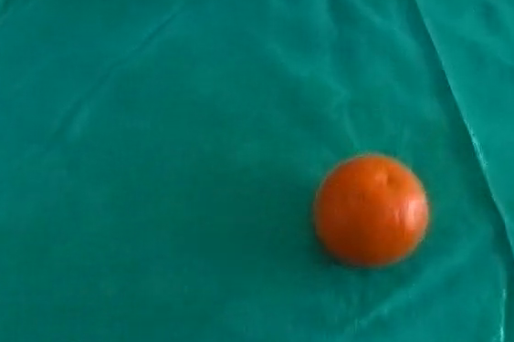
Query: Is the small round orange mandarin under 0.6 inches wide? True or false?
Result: False.
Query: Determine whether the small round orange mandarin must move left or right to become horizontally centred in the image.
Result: left
